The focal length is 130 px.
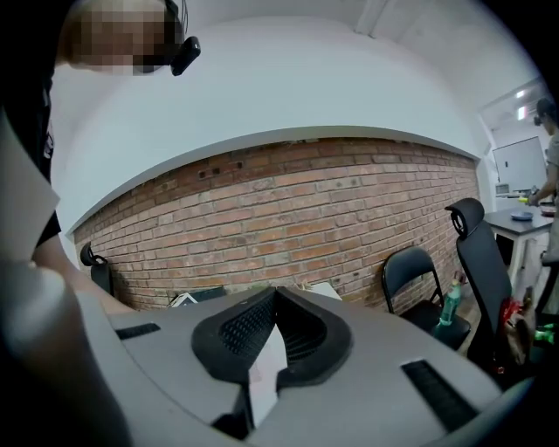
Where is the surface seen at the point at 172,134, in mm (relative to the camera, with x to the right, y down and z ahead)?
(-497, -404, 442)

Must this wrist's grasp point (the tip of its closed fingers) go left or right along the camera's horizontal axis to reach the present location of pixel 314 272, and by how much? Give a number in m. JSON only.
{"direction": "right", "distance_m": 0.181}

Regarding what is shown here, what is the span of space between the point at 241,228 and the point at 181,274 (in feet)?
1.487

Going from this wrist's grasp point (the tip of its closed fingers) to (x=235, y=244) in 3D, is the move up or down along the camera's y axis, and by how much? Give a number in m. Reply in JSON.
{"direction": "down", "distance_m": 0.052}

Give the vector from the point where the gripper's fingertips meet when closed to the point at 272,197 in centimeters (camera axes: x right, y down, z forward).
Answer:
(-3.1, -16.9, 51.0)

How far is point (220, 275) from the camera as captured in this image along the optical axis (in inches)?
24.18

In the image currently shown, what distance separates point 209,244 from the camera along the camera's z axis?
2.005ft

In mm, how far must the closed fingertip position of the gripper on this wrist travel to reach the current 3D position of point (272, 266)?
539

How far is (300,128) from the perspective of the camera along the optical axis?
0.482 meters

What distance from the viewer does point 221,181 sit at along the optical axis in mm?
608

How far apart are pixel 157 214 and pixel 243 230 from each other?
1.767ft

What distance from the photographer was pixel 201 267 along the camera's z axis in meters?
0.611

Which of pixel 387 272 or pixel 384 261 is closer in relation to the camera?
pixel 387 272

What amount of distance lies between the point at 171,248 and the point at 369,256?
1.099m

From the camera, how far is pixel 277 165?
614mm

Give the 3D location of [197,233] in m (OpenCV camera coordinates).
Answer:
(-0.419, 0.058, 0.609)

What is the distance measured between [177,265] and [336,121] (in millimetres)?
1073

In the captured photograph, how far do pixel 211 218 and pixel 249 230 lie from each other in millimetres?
201

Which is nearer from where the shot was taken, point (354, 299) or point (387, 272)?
point (387, 272)

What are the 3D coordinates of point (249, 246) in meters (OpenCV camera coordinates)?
(-0.147, 0.117, 0.616)

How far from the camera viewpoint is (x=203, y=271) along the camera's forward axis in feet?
2.007

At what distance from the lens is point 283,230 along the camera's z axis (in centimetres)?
61.9

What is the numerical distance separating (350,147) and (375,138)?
218 millimetres

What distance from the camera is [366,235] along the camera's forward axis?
633mm
